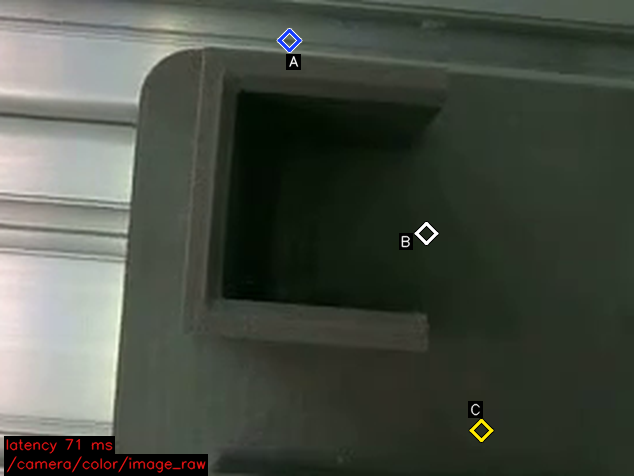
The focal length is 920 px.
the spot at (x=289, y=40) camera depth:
169 millimetres
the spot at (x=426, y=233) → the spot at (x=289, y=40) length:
43 millimetres
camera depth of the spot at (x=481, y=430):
159 millimetres
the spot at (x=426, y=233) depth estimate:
161 millimetres
